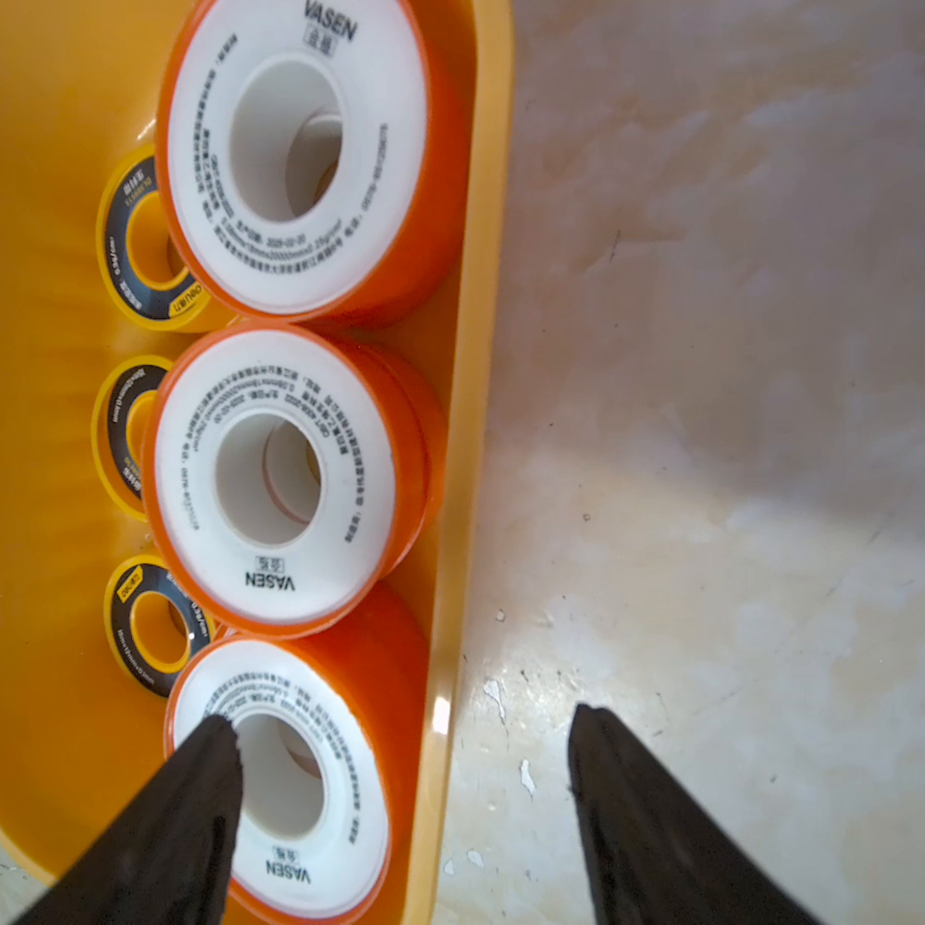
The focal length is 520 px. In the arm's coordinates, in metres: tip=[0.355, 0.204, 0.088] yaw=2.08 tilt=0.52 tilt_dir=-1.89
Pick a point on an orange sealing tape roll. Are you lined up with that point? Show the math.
Orange sealing tape roll: at (354, 479)
Going straight down, the gripper lands at: (428, 718)
Gap right in the picture ≈ -0.024 m
Gap up in the picture ≈ 0.042 m
Picture right, in the arm's axes = (cos(yaw), sin(yaw)) = (cos(2.08), sin(2.08)) = (-0.487, 0.873)
Picture up, in the arm's axes = (-sin(yaw), cos(yaw)) = (-0.873, -0.487)
Move = gap right × picture right + gap up × picture up = -0.024 × (-0.487, 0.873) + 0.042 × (-0.873, -0.487) = (-0.025, -0.041) m
New position = tip + move = (0.355, 0.204) + (-0.025, -0.041) = (0.330, 0.163) m
Distance to move = √((-0.025)² + (-0.041)²) = 0.048 m
Lined up (within 0.02 m)? 0.048 ≥ 0.02, so no
